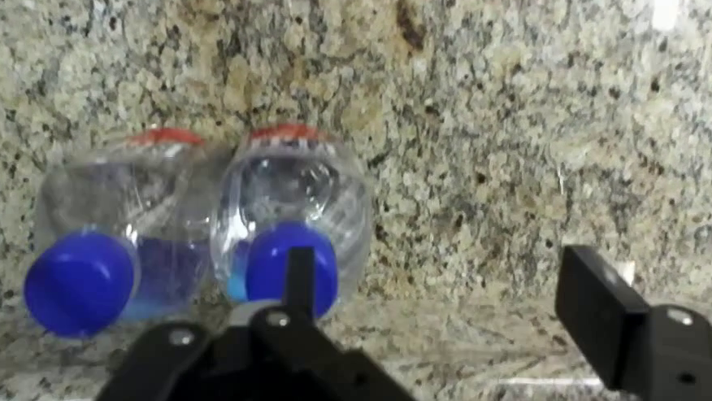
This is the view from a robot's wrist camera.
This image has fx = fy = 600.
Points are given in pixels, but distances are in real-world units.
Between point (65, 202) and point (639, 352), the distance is 0.200 m.
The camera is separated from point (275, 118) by 0.352 m.
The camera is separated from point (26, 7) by 0.324 m.
